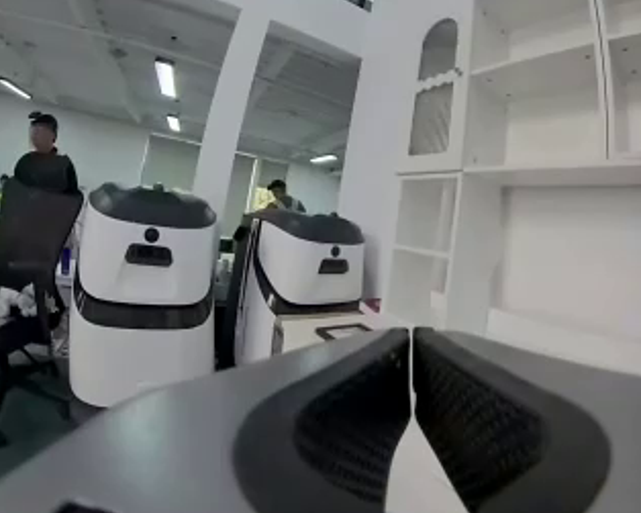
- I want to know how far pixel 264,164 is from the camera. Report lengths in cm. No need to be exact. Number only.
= 531
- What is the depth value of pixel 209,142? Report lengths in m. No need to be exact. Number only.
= 1.83
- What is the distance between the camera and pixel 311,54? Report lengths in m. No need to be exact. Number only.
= 2.32
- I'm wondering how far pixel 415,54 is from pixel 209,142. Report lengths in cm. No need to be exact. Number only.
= 137
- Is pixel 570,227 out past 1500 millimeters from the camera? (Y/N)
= N
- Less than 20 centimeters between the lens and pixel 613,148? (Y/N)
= N
